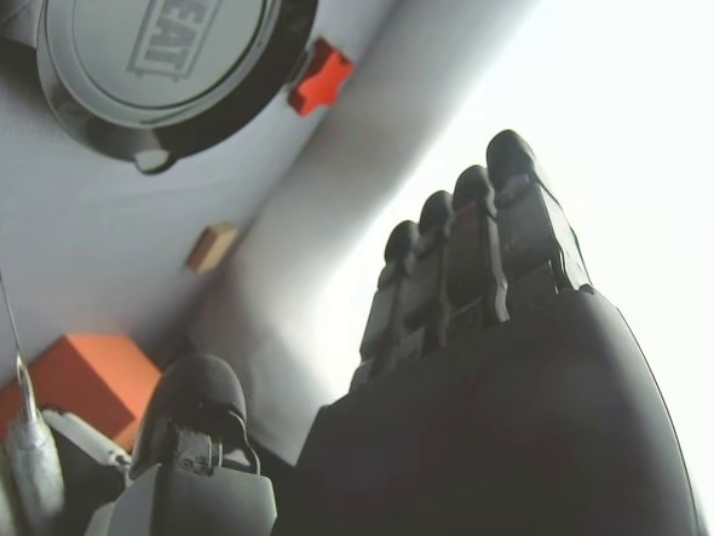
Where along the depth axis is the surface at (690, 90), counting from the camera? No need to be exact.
30 cm

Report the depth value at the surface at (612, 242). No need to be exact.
36 cm

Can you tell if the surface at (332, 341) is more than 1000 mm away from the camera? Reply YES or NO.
NO

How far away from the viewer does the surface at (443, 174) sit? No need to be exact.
39 cm

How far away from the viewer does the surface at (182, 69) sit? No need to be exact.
24 cm

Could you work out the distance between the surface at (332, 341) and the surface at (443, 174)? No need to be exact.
24 cm

